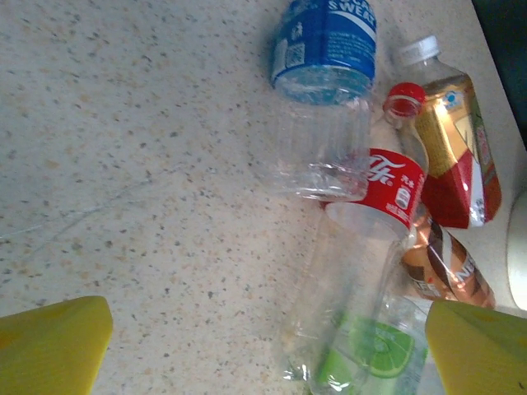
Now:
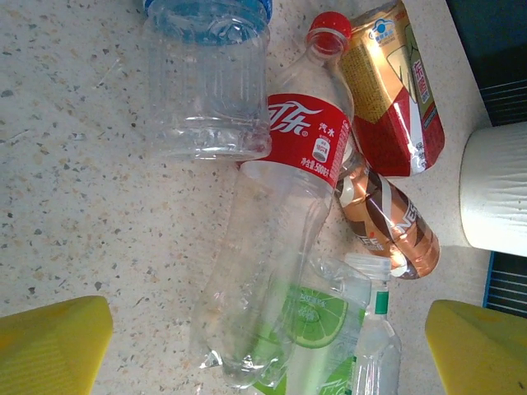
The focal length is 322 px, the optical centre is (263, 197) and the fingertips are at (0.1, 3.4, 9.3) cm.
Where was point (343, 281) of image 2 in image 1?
[409, 318]
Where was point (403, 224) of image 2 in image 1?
[461, 273]
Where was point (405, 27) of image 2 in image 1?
[471, 98]
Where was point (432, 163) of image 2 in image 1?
[489, 218]
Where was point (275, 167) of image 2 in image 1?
[353, 210]
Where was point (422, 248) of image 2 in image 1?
[478, 299]
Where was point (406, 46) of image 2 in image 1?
[472, 114]
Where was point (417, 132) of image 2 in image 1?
[477, 189]
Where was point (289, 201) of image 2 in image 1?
[369, 240]
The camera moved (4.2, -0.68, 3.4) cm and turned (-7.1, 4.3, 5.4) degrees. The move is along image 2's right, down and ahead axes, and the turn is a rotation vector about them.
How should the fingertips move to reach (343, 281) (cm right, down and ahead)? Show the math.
In image 1: (409, 318)
Lens distortion: small
Without the rotation = (409, 318) rotated by (7.1, -4.3, -5.4) degrees = (384, 259)
Shift in x = 384 - 343 = 41 px
Pixels from centre = 384 - 263 = 121 px
Depth = (focal length * move right - pixels from centre * move ahead) / shift = (322 * 4.2 - 121 * 3.4) / 41 = (1352.4 - 411.4) / 41 = 941 / 41 = 23.0 cm
Right of the camera = (x - centre x) * depth / focal length = (343 - 263) * 23.0 / 322 = 5.7 cm
Down from the camera = (y - centre y) * depth / focal length = (281 - 197) * 23.0 / 322 = 6.0 cm
Offset = (right, down, depth) - fingertips = (5.7, 6.0, 23.0) - (0.1, 3.4, 9.3) = (5.6, 2.6, 13.7) cm
Between the fingers? no
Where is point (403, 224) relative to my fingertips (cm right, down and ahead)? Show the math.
In image 1: (461, 273)
Lens distortion: small, but the parallax is too slight for a reliable depth
Depth by eye: about 26.8 cm
Right of the camera = (x - centre x) * depth / focal length = (403 - 263) * 26.8 / 322 = 11.7 cm
Down from the camera = (y - centre y) * depth / focal length = (224 - 197) * 26.8 / 322 = 2.2 cm
Offset = (right, down, depth) - fingertips = (11.7, 2.2, 26.8) - (0.1, 3.4, 9.3) = (11.6, -1.2, 17.5) cm
Between the fingers? no
